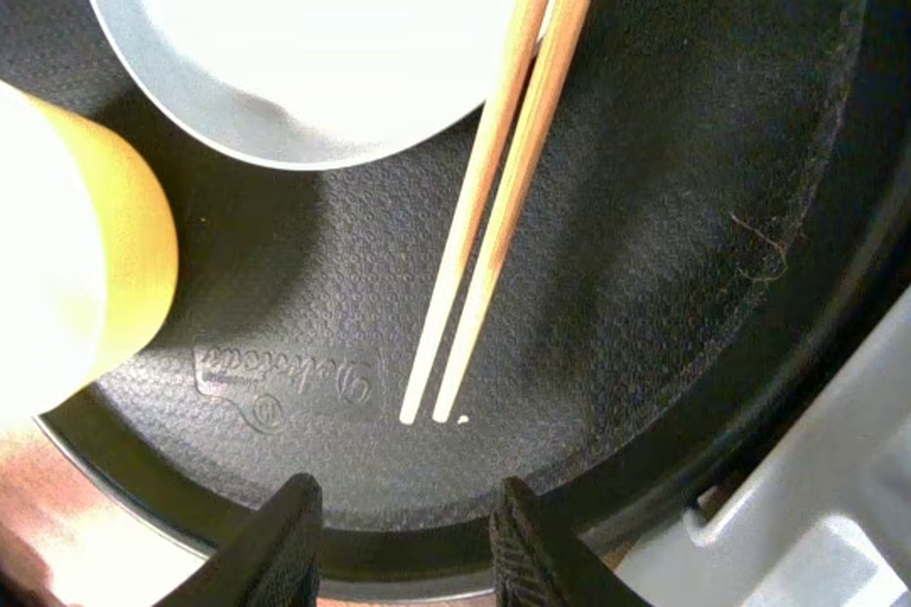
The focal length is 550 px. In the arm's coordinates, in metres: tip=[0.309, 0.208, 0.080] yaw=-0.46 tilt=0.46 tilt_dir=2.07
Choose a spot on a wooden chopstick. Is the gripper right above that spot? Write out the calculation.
Wooden chopstick: at (518, 44)
Where the gripper would land: (507, 370)
Offset right in the picture ≈ 0.002 m
Offset up in the picture ≈ 0.093 m
Picture right, in the arm's axes = (cos(yaw), sin(yaw)) = (cos(-0.46), sin(-0.46)) = (0.896, -0.444)
Picture up, in the arm's axes = (-sin(yaw), cos(yaw)) = (0.444, 0.896)
Move = offset right × picture right + offset up × picture up = 0.002 × (0.896, -0.444) + 0.093 × (0.444, 0.896) = (0.043, 0.082) m
New position = tip + move = (0.309, 0.208) + (0.043, 0.082) = (0.352, 0.290) m
Length of the move = √(0.043² + 0.082²) = 0.093 m
Lined up (within 0.02 m)? 0.093 ≥ 0.02, so no
